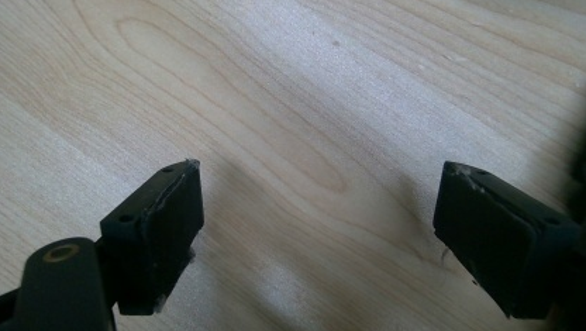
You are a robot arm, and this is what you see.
- Looking at this photo, what's the depth of the point at (452, 302)?
- 4.2 inches.
- Relative to the camera, is the point at (152, 227) nearer than the point at (309, 228)?
- Yep.
- How far apart, point to point, are the point at (382, 78) and the point at (309, 228)?
- 2.4 inches.
